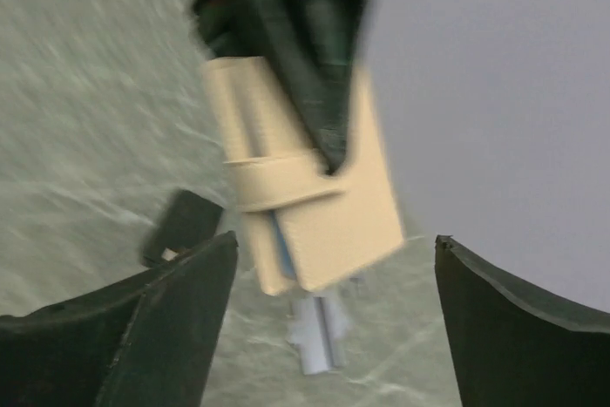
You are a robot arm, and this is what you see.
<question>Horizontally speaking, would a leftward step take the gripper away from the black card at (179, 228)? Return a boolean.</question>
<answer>false</answer>
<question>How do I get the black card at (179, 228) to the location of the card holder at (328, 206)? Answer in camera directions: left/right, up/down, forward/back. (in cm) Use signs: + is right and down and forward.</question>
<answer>[16.3, -2.9, -21.5]</answer>
